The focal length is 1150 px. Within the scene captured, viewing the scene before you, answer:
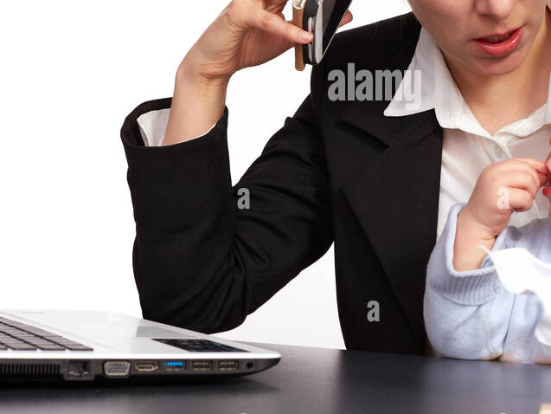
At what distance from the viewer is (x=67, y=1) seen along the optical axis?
335cm

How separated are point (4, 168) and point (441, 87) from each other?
1.83m

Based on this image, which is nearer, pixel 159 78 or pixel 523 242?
pixel 523 242

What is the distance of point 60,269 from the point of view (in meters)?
3.37

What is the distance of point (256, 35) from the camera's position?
184 centimetres

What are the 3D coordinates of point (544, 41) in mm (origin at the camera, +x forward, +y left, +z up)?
(1858, -444, 273)

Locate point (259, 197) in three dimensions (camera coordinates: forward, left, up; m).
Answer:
(1.94, 0.03, 0.02)

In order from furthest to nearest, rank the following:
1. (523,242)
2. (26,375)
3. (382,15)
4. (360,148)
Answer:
(382,15), (360,148), (523,242), (26,375)

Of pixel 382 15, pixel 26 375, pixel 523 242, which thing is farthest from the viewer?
pixel 382 15

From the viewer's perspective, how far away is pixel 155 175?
1.71m

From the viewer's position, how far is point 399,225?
69.3 inches

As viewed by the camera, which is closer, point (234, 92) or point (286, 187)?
point (286, 187)

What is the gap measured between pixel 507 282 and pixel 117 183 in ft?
7.94

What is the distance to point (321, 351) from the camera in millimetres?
1372

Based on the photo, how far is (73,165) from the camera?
3391 millimetres

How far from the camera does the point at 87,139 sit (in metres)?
3.40

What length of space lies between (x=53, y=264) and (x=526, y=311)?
2.17m

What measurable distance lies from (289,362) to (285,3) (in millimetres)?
758

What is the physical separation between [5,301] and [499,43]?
2.05 metres

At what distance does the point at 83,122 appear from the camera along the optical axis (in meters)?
3.39

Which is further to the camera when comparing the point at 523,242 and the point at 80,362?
the point at 523,242

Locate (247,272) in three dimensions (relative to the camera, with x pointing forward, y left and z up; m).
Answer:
(1.88, 0.04, -0.10)

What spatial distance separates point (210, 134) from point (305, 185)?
0.28 meters
